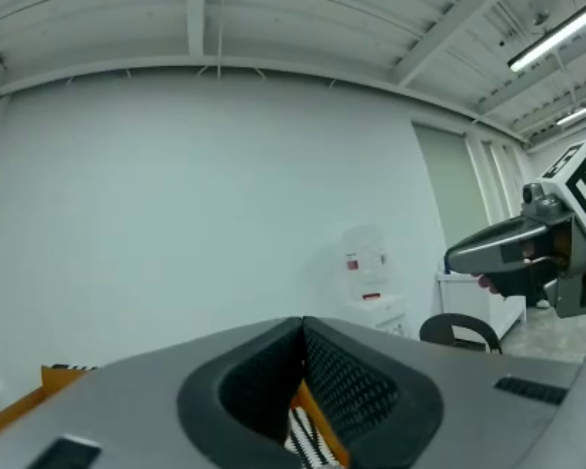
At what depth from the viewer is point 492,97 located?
2.411m

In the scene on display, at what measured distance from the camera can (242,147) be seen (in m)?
1.607

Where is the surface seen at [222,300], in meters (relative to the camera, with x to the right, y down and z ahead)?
(-0.476, 0.453, 1.415)

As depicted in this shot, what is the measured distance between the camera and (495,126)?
3.071 meters

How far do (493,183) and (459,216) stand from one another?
1.301 metres

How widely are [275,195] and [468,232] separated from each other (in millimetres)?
2914

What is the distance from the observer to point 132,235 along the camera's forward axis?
4.242ft

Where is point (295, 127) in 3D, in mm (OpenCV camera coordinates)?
(13, -943, 1775)

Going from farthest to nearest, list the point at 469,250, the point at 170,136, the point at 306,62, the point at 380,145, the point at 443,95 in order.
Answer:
the point at 443,95 > the point at 380,145 > the point at 306,62 > the point at 170,136 > the point at 469,250

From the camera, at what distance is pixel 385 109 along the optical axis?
219.5 centimetres

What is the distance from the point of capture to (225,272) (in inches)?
57.07

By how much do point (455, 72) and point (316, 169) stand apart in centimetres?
253.8

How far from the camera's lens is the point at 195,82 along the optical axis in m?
1.557

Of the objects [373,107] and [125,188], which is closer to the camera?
[125,188]

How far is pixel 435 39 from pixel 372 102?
0.980 m

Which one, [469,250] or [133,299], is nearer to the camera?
[469,250]

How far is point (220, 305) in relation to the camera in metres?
1.409

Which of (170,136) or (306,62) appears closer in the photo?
(170,136)

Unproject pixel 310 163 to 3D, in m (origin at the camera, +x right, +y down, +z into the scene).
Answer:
(0.150, -0.602, 1.766)

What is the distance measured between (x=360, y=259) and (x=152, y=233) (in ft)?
4.726

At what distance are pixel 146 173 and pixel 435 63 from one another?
330.9 centimetres

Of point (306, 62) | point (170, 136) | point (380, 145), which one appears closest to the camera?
point (170, 136)

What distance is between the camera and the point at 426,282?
1.970m
